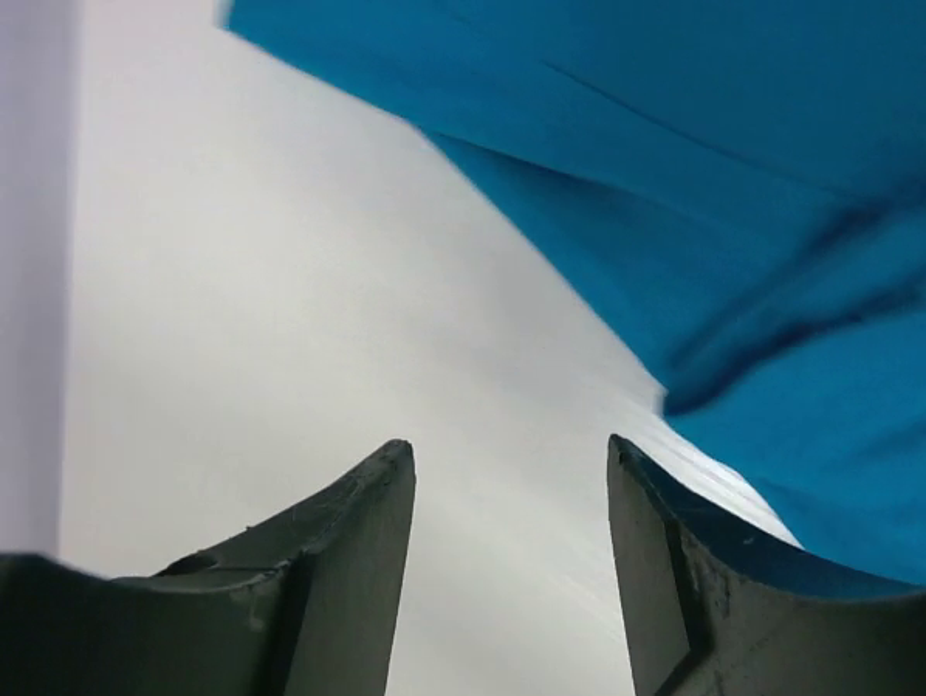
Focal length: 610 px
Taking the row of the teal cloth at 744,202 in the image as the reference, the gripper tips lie below it.
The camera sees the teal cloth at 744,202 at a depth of 17.3 cm.
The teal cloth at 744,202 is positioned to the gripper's right.
